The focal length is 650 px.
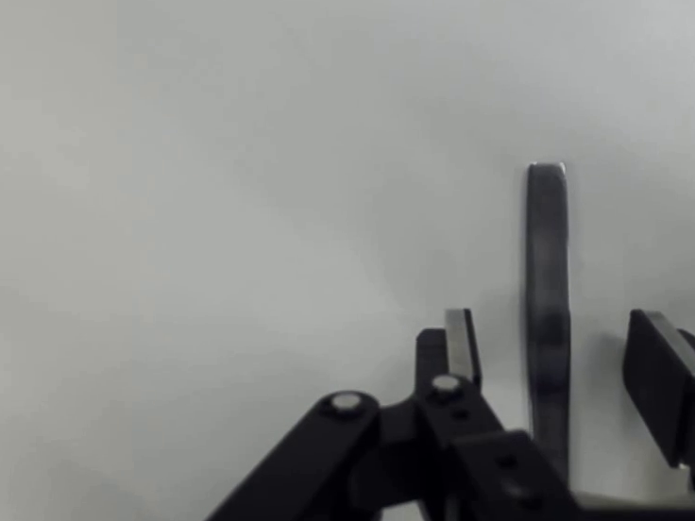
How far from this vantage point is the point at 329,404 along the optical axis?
0.399 ft

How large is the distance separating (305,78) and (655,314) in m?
0.113

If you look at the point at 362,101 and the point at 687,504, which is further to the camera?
the point at 362,101

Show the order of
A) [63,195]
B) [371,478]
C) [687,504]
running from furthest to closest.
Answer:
[63,195] > [371,478] > [687,504]

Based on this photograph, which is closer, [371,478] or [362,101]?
[371,478]

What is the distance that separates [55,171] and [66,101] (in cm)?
2.0

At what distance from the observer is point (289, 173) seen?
18.0 cm

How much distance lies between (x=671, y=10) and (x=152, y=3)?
0.146 meters

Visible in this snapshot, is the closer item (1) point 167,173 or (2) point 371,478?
(2) point 371,478

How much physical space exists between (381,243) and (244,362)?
0.159 ft

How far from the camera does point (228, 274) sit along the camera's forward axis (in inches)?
7.05

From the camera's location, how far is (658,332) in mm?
141

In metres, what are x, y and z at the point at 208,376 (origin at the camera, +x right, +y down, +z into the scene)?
(-0.036, 0.031, 0.177)

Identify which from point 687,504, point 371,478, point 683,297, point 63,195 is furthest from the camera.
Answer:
point 63,195

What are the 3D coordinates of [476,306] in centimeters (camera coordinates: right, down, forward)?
(3.5, 1.2, 17.1)

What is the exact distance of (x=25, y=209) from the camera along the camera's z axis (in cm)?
18.7

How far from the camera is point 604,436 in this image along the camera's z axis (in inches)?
6.46

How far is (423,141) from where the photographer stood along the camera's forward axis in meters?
0.178

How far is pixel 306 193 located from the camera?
7.06 inches

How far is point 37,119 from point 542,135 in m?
0.139

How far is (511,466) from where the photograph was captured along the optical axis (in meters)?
0.092

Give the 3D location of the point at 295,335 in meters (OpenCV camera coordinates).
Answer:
(-0.013, 0.020, 0.176)

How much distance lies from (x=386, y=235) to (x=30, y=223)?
96mm
